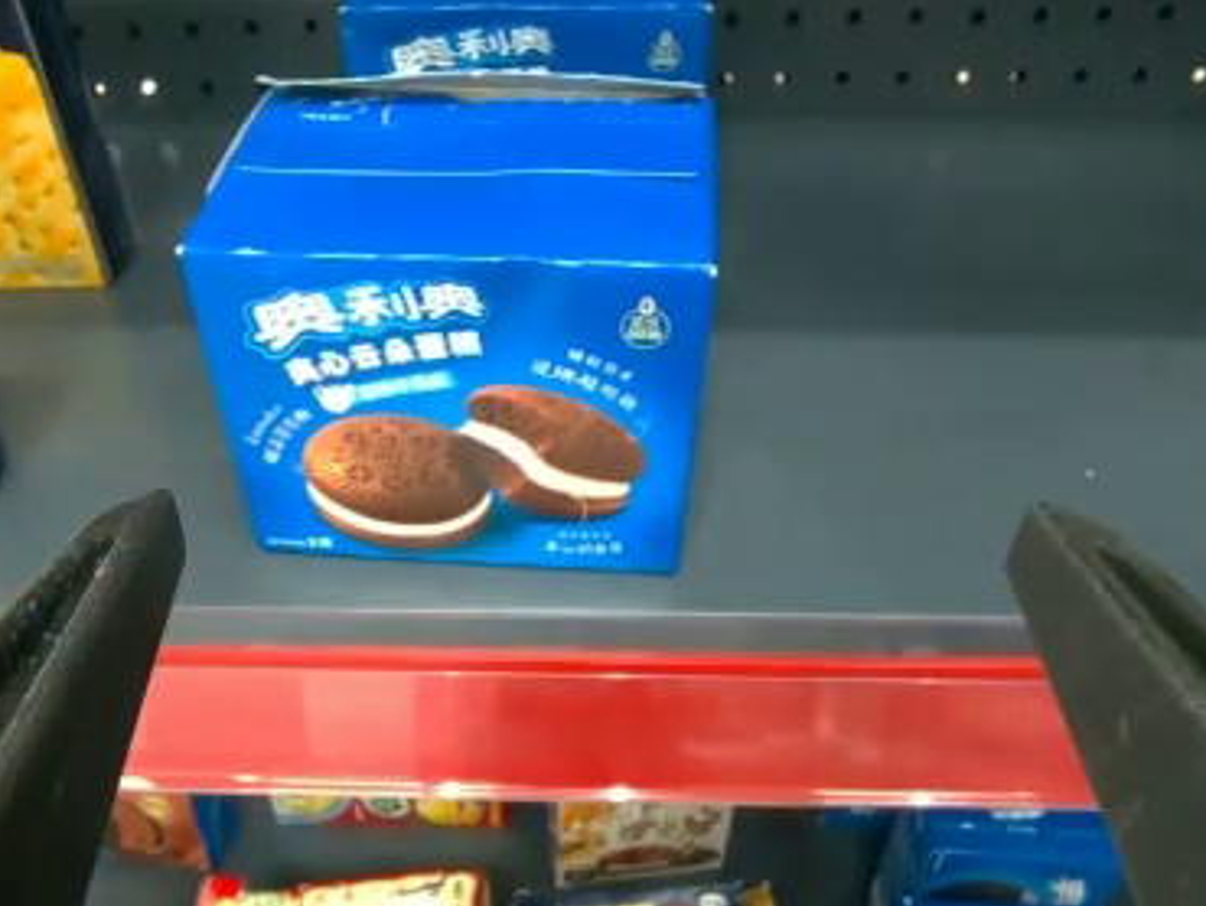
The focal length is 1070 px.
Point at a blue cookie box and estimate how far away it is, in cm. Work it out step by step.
Position in the image: (480, 236)
Opposite edges: (194, 303), (708, 330)
Apparent size = √((708 - 194)² + (330 - 303)²) = 515 px
Actual size ≈ 10.8 cm
Depth = focal length × actual size / apparent size = 1070 × 10.8 / 515 = 22.4 cm
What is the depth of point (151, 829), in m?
0.632
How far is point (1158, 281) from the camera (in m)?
0.354
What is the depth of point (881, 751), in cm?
26.8
